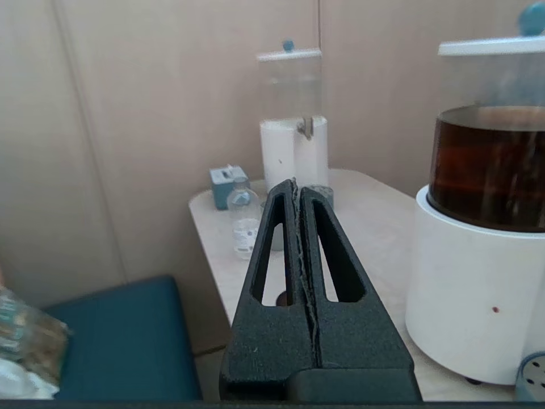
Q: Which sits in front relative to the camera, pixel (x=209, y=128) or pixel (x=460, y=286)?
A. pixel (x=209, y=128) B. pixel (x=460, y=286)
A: B. pixel (x=460, y=286)
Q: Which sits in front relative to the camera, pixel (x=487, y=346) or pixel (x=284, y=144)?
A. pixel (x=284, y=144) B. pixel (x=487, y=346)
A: B. pixel (x=487, y=346)
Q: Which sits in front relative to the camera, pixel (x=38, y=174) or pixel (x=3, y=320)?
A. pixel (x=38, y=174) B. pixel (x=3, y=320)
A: B. pixel (x=3, y=320)
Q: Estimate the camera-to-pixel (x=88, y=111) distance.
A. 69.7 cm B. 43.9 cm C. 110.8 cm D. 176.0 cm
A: C. 110.8 cm
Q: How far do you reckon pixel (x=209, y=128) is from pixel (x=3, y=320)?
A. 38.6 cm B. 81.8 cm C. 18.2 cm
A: B. 81.8 cm
